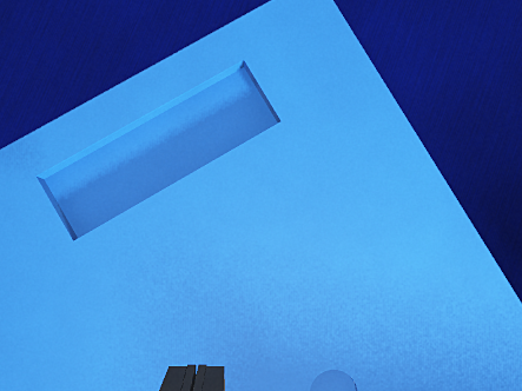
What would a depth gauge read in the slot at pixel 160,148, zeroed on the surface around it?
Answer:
7 mm.
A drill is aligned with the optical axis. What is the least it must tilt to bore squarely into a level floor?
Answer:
7 degrees.
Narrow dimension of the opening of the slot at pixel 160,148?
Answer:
27 mm.
